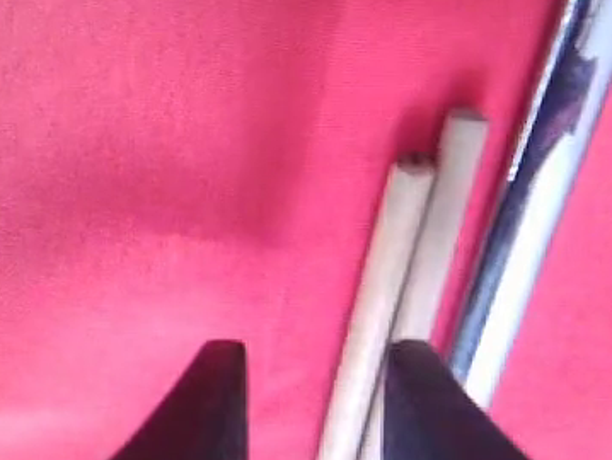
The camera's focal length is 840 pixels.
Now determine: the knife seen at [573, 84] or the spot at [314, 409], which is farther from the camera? the spot at [314, 409]
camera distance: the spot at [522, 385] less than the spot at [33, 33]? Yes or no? no
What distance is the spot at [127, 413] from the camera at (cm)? about 15.0 cm
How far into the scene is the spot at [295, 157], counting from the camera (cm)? about 12.6 cm
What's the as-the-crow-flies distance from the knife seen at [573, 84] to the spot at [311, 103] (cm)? about 3.7 cm
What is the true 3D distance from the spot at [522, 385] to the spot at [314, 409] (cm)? about 3.6 cm
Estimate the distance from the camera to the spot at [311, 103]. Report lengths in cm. about 12.2 cm
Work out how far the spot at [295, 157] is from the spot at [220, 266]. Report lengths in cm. about 2.3 cm
